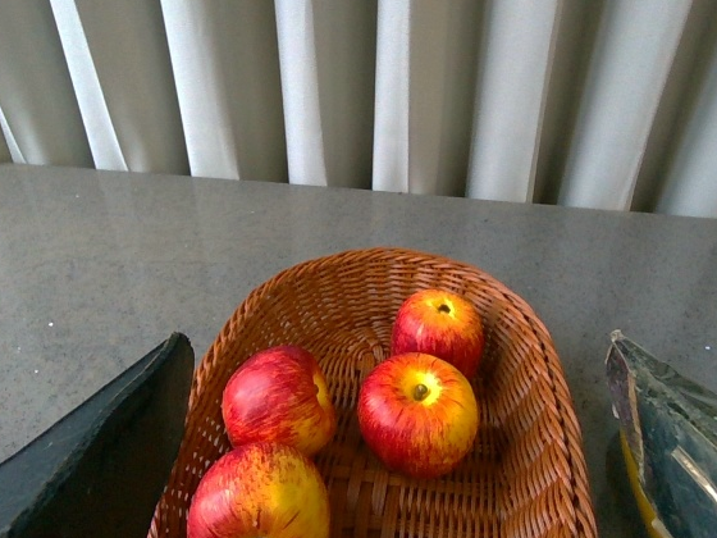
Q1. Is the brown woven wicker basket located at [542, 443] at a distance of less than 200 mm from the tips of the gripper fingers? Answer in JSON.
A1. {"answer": false}

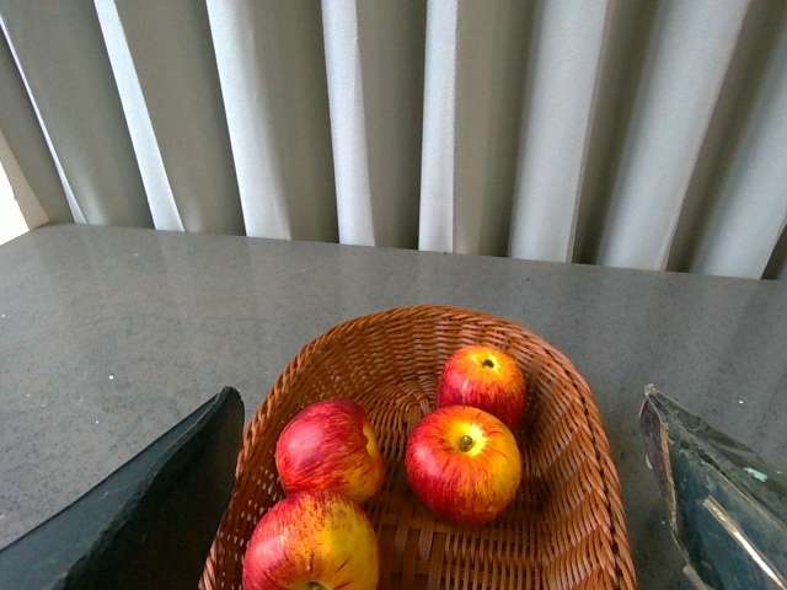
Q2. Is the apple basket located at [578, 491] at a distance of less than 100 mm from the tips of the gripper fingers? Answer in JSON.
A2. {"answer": false}

